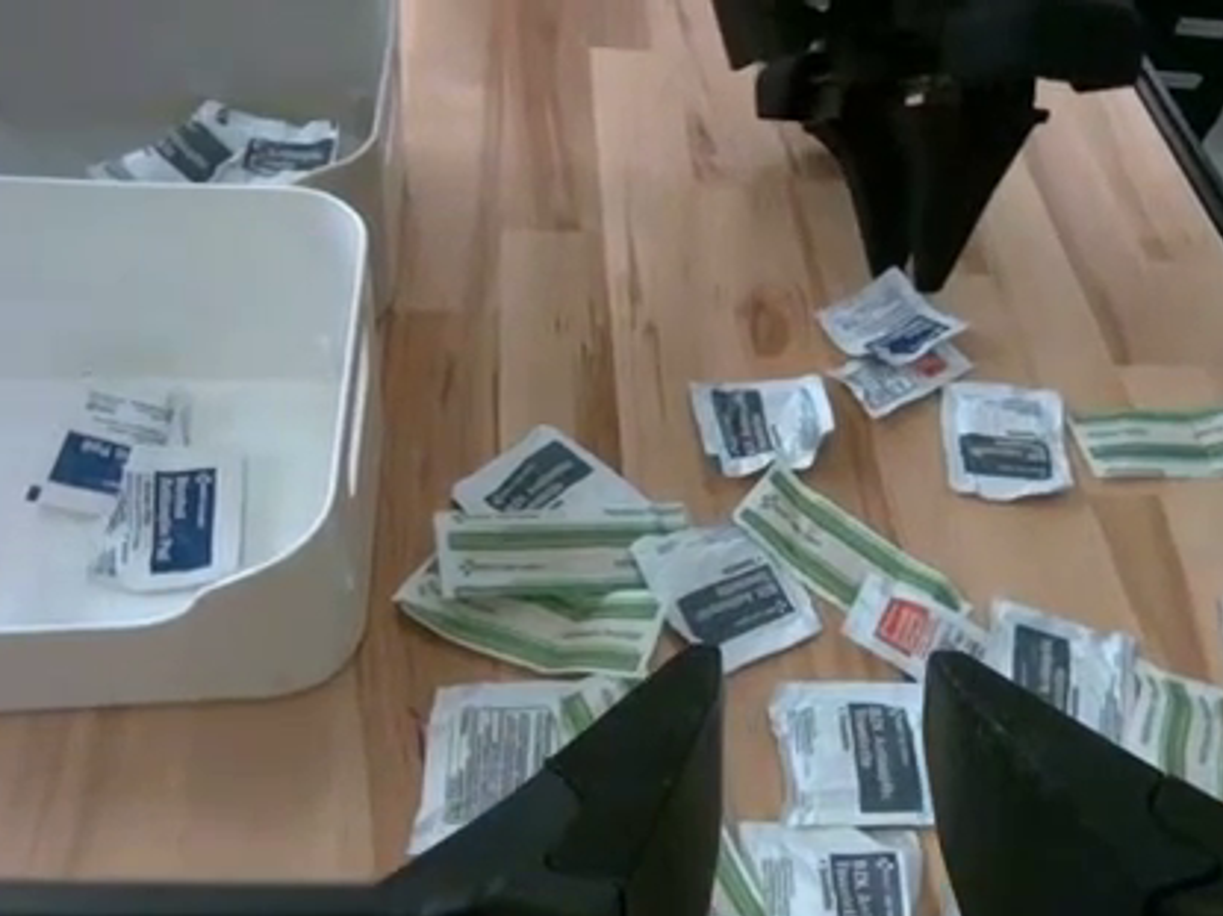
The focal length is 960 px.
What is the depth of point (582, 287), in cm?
39.6
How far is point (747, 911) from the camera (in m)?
0.268
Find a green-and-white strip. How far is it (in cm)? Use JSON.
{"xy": [806, 531], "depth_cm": 34.1}
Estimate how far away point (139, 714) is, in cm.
27.5
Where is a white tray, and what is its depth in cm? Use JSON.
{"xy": [7, 293], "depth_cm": 29.7}
